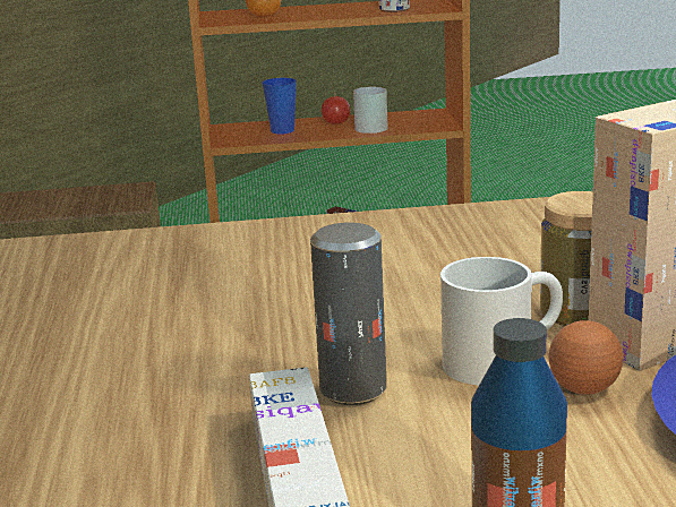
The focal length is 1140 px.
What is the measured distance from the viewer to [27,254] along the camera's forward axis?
1.221 metres

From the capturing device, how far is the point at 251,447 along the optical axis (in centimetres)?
82.9

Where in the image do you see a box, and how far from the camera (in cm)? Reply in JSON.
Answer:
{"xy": [298, 462], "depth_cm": 73.3}

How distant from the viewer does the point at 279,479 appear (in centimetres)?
71.6

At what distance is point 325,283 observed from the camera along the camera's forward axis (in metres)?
0.843

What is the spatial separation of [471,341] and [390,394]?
0.076 m

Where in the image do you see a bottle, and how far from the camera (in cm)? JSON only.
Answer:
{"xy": [519, 443], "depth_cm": 63.2}

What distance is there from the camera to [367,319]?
33.54 inches

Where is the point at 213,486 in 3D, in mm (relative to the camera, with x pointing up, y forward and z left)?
(-160, 785, 85)

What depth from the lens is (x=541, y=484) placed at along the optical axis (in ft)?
2.112

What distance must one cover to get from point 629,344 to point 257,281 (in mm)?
381

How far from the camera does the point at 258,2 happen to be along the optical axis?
241.7 cm

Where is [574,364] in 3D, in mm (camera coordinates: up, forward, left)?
(-84, 847, -177)

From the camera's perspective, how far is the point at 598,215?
907 millimetres

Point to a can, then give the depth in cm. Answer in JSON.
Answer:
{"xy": [349, 312], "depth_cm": 84.6}

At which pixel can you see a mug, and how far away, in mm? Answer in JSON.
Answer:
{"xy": [485, 309], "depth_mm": 872}

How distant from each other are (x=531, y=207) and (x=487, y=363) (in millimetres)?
426
